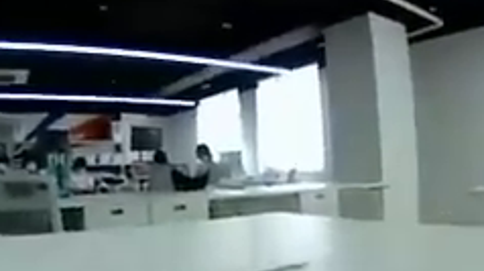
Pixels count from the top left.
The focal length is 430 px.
Would a ruler show the white pillar @ [367, 53] as wider than 0.8 m? Return JSON. Answer: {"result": true}
camera to the white pillar @ [367, 53] distance pls
I need it in meters. Return JSON. Answer: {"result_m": 4.52}
